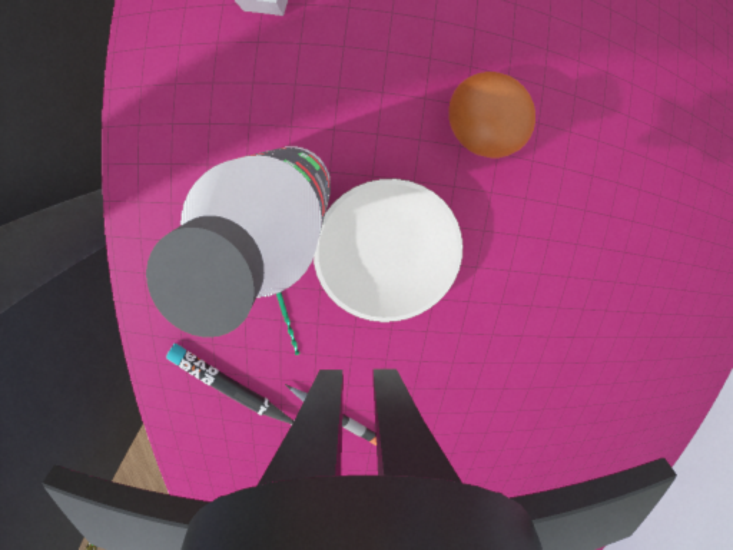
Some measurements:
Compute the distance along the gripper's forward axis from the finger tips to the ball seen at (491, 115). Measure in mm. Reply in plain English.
Depth-wise, along the approach, the ball seen at (491, 115) lies in front of the fingers by 121 millimetres.
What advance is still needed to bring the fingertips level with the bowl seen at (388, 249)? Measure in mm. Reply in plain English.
Measured along the approach axis, the fingertips are short of the bowl seen at (388, 249) by 169 millimetres.
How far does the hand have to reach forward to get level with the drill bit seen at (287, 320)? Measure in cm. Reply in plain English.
Along where the gripper points, the separation between its tips and the drill bit seen at (287, 320) is 16.8 centimetres.
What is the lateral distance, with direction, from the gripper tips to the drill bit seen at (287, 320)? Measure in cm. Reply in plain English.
I need to move sideways to line up with the drill bit seen at (287, 320), and the move is 5.4 centimetres left.
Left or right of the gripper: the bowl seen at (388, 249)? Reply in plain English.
To line up with the bowl seen at (388, 249), the gripper must shift right.
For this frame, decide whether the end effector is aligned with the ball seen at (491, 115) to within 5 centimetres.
nope
